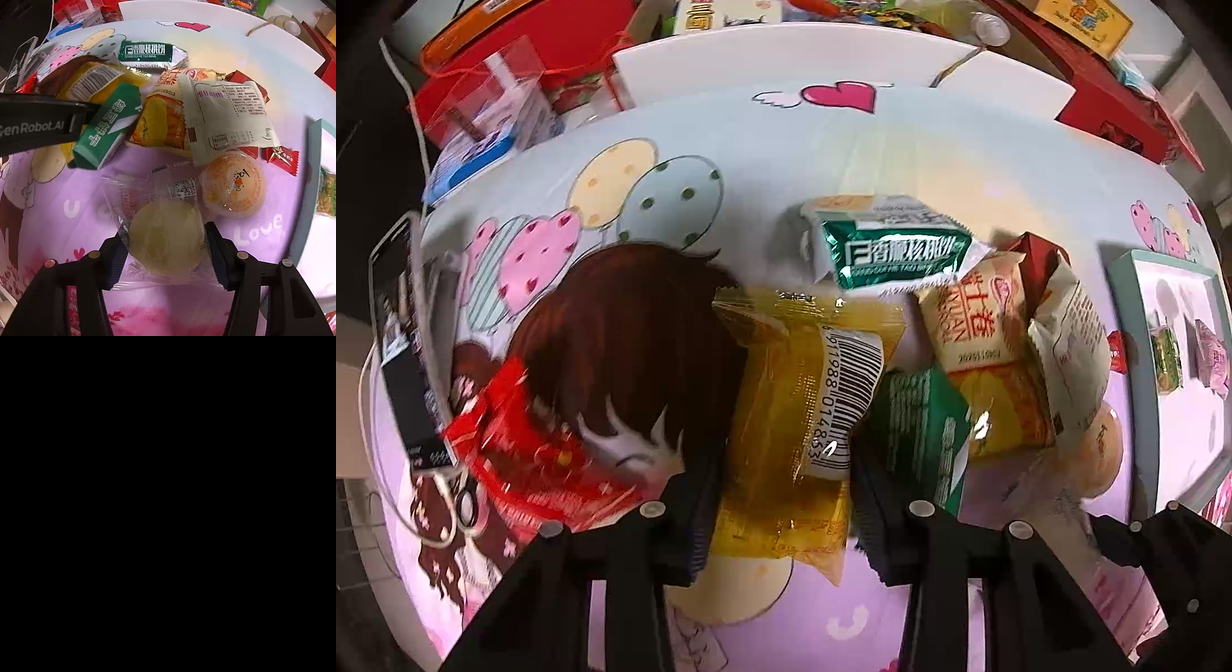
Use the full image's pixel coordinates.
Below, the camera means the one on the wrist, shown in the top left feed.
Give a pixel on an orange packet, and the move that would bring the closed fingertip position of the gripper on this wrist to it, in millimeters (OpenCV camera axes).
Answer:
[161,121], offset (-4, -81, -15)

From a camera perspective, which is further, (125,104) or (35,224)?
(35,224)

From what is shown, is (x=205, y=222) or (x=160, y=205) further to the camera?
(x=205, y=222)

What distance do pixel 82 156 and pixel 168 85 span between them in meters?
0.084

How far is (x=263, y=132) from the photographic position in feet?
0.324

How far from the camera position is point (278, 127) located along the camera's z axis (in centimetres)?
13.7

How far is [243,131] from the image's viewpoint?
95 millimetres

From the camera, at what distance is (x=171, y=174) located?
0.363ft

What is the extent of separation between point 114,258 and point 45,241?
126 millimetres

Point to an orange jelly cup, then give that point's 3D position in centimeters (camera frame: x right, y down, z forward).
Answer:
(234,183), at (4.3, 1.0, 9.7)

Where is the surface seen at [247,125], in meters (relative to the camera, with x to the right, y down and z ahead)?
(0.053, -0.029, 0.096)

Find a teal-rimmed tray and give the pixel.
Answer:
(311, 181)

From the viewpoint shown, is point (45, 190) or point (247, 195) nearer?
point (247, 195)

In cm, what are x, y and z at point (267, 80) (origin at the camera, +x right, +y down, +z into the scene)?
(12.4, -11.3, 15.0)

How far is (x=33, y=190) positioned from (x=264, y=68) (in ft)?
1.081

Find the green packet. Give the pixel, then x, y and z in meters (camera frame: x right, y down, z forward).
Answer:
(107,129), at (-0.042, -0.028, 0.103)

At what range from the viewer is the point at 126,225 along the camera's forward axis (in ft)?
0.320

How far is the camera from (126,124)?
0.356 feet

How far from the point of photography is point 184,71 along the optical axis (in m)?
0.116

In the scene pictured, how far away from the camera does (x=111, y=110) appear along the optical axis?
4.07 inches

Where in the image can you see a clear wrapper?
(167, 232)

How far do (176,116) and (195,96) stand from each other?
0.77 inches

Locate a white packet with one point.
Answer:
[228, 113]
